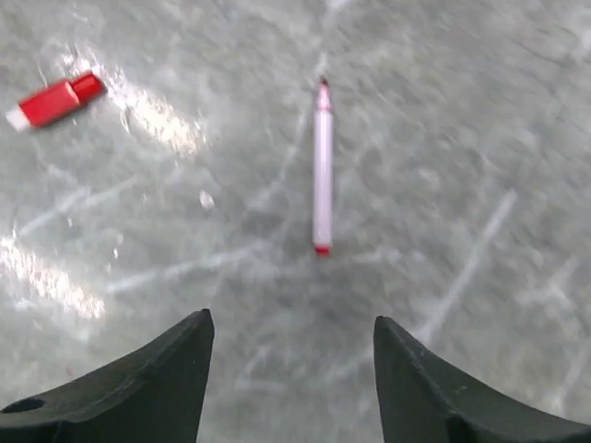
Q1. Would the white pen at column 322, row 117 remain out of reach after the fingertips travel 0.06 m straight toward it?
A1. yes

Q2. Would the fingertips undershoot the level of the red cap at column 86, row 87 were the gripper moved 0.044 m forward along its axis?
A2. yes

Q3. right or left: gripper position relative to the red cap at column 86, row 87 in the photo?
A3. right

